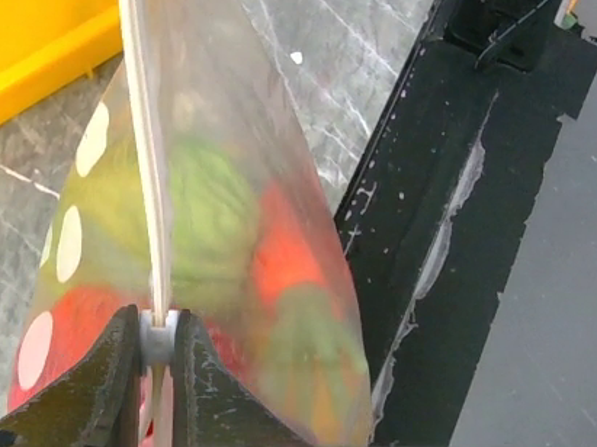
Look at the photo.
Is the spot at 407,145 less than 900 millimetres away from where the picture was taken? Format: JSON
Answer:
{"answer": true}
What's the distance between the spot at 401,251 and the spot at 435,385? Answer in mm. Format: JSON
Answer:
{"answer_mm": 89}
How far away from the viewer does the spot at 22,37 sit? Answer in mm. Format: JSON
Answer:
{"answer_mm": 424}
Roughly how far is the spot at 13,122 from the spot at 522,266 in the actual scene? Answer in mm. Format: JSON
Answer:
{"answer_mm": 359}
What's the depth of the spot at 401,251 in this frame? Answer in mm. Format: JSON
Answer:
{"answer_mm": 438}
